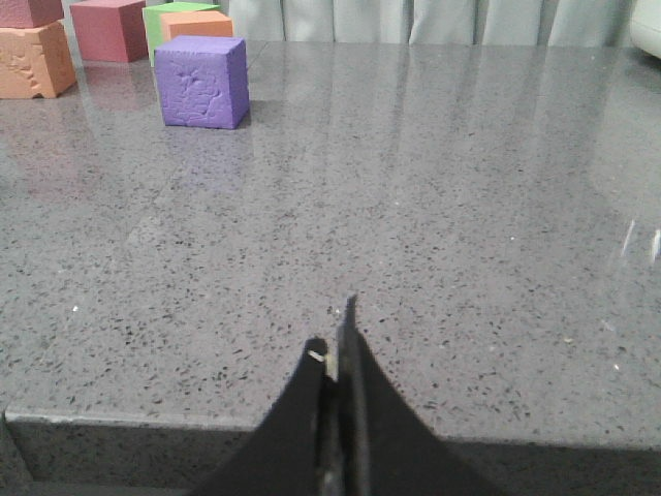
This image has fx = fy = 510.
How far away does the spot at (298, 290) sit from the point where this was shot? A rough figure will do. Tell me briefly.
Answer: Estimated at 24cm.
Is distance camera to the spot at (140, 374) smaller than 8.5cm? (Y/N)
Answer: N
Work out how far the spot at (298, 290) is from the spot at (43, 415). A rough figure will do. Tell me briefly.
Answer: 11cm
Find the depth of the spot at (291, 367). A rough figure will do. Tell me briefly.
Answer: Looks like 20cm.
Compute the depth of the spot at (495, 242) in camera coordinates. A rough figure will do. Tell me briefly.
Answer: 28cm or so.
Say the depth of the spot at (434, 29). A rough figure will do. Tell me briefly.
Answer: Maybe 71cm.
How far is the spot at (495, 242) to the spot at (140, 374)? A rough figure will do. Tell me briefly.
Answer: Looks like 19cm.
